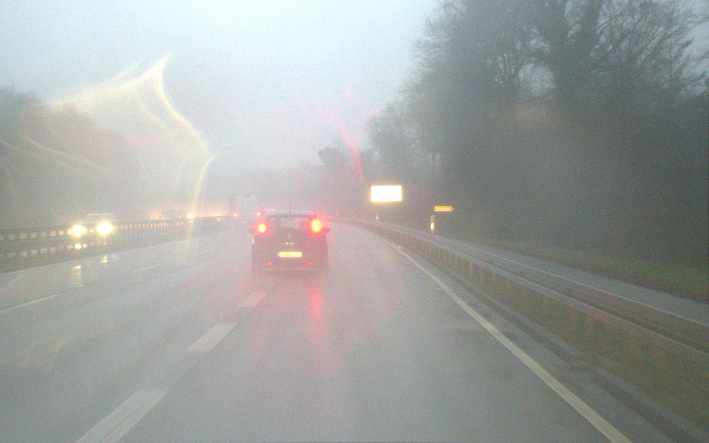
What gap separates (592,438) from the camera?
325 inches

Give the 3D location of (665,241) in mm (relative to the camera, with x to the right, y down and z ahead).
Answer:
(9192, 716, 37073)

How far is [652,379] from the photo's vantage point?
10536mm

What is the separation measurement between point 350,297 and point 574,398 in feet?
52.7

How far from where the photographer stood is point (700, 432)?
8509mm

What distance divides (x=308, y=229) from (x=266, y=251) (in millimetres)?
984

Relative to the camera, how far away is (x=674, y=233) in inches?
1566

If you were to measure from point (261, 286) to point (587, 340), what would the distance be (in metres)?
13.1

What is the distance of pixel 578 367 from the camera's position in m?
12.8

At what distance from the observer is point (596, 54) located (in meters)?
63.8

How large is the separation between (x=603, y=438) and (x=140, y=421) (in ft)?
10.6

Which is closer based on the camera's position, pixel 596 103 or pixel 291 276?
pixel 291 276

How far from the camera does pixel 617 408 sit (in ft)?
32.7

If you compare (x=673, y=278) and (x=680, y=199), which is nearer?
(x=673, y=278)

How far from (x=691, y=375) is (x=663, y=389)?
384 mm

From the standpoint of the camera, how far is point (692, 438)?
8358mm

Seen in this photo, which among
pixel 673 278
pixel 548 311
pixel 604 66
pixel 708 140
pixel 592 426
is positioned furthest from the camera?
pixel 604 66

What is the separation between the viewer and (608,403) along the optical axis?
9951 mm

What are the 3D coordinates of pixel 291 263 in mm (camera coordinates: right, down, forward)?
(-1241, 959, 26077)

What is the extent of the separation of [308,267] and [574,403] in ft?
52.9

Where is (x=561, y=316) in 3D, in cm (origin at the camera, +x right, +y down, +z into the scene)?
(274, 130, 1659)

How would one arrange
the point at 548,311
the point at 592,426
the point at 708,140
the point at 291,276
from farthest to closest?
the point at 708,140
the point at 291,276
the point at 548,311
the point at 592,426

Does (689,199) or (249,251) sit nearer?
(249,251)
